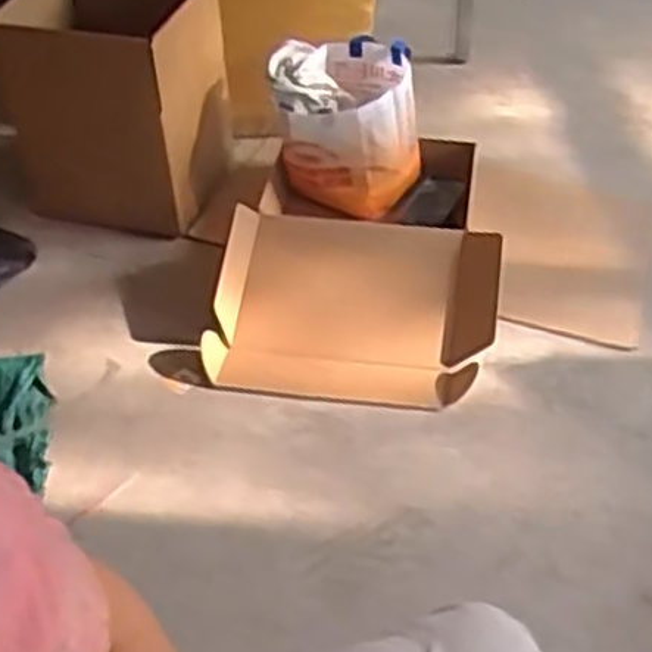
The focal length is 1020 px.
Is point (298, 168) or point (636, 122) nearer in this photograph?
point (298, 168)

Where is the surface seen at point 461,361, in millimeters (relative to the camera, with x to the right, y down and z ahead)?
(212, 55, 1594)

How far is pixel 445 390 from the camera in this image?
158.9 centimetres

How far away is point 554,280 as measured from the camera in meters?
1.713

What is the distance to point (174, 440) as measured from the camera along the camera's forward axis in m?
1.519

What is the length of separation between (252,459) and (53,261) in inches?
23.76

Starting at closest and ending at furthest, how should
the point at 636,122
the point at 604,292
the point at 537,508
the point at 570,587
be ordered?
the point at 570,587 < the point at 537,508 < the point at 604,292 < the point at 636,122

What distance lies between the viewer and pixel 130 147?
1805 mm

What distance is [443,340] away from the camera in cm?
164.5

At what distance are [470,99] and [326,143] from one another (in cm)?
58.5

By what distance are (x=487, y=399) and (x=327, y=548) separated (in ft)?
1.174

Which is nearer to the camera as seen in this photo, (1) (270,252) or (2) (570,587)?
(2) (570,587)

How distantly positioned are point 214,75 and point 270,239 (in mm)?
356

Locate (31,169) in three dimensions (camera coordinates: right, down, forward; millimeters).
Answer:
(-571, -304, 1983)

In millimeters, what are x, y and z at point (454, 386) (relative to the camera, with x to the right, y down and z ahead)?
(198, 92, 1575)

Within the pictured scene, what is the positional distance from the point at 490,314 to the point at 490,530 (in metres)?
0.371

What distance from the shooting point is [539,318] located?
5.472ft

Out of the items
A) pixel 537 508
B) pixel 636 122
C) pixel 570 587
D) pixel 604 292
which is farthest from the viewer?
pixel 636 122

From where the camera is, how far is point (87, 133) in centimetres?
183.6

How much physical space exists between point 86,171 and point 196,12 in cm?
36.2

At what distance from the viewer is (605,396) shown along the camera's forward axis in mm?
1558

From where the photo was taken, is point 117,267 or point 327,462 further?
point 117,267

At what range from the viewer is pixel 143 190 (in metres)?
1.850
